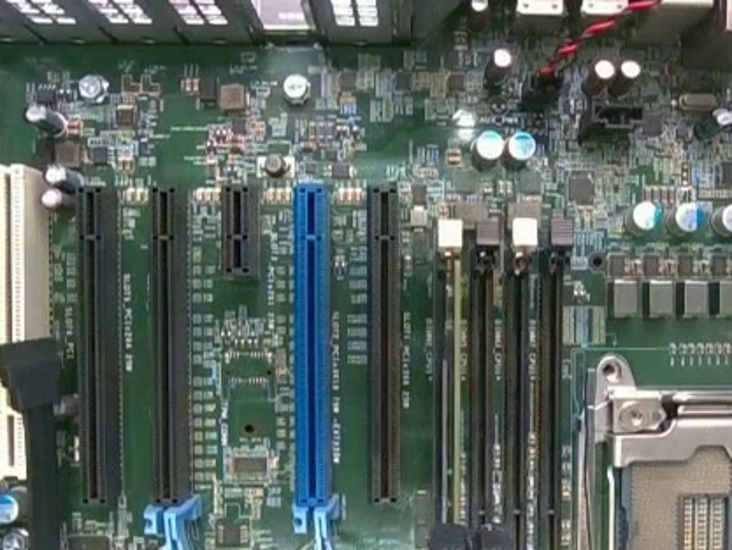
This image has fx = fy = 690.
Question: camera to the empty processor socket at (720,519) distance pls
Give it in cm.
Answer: 19.4

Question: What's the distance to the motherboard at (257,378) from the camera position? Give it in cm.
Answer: 20.6

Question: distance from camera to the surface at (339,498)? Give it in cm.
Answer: 20.3

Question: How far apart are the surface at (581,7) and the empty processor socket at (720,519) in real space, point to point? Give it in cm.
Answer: 15.4

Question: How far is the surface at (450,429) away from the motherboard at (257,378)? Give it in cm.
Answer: 5.9

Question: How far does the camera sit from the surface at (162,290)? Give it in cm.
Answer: 20.5

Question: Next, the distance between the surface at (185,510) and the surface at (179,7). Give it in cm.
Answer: 13.6

